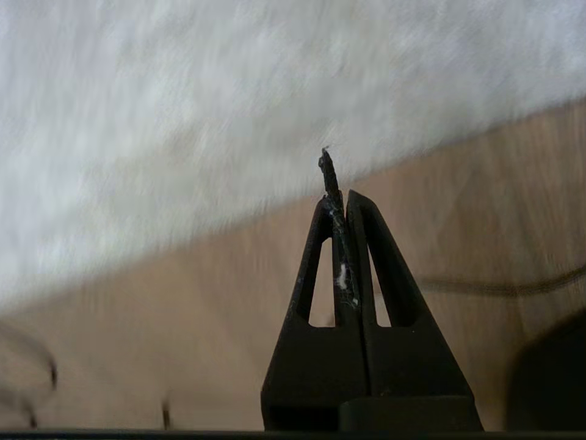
Quick one: the rug at (163, 122) or the point at (489, 349), which is farther out from the camera? Answer: point at (489, 349)
distance camera the point at (541, 242)
(Unit: cm) Answer: 47.1
nearer the camera? the point at (204, 132) or the point at (552, 383) Answer: point at (204, 132)
How far does the camera sit from the point at (410, 128) in cm? Answer: 40.2
